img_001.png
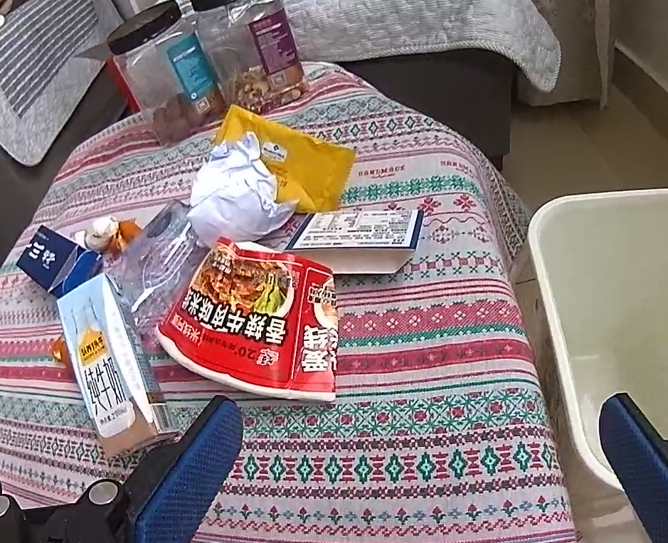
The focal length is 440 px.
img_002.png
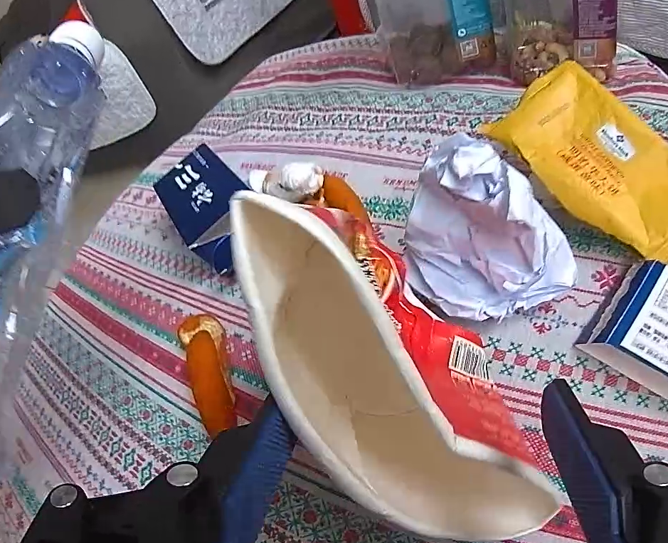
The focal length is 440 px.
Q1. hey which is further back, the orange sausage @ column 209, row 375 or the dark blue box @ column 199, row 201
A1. the dark blue box

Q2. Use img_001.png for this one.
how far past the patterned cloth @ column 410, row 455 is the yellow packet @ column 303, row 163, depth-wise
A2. about 120 mm

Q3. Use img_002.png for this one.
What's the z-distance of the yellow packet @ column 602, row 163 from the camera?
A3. about 196 mm

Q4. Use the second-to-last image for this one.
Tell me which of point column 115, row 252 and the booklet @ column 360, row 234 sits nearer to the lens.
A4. the booklet @ column 360, row 234

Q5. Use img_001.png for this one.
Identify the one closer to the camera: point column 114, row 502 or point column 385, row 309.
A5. point column 114, row 502

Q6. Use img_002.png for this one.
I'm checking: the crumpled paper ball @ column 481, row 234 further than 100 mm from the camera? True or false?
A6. true

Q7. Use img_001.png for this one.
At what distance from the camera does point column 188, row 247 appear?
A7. about 335 mm

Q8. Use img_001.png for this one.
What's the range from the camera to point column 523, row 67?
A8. about 448 mm

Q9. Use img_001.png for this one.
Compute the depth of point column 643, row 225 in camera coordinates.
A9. about 303 mm

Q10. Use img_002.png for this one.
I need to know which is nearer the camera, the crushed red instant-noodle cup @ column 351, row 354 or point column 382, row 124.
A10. the crushed red instant-noodle cup @ column 351, row 354

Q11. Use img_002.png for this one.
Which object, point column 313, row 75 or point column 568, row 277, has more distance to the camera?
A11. point column 313, row 75

